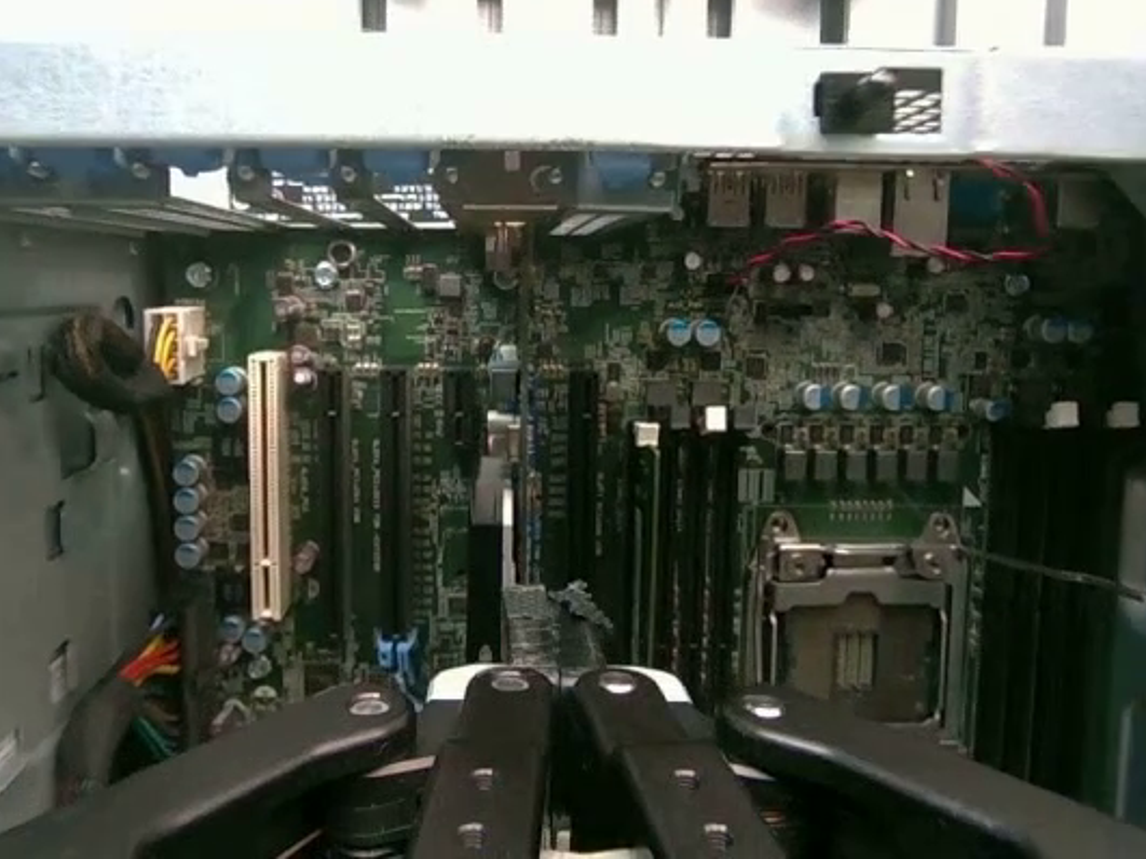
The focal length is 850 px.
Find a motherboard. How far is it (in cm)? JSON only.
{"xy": [713, 417], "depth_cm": 26.5}
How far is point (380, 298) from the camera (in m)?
0.279
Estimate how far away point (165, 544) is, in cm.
28.1
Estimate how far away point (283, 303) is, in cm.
27.1
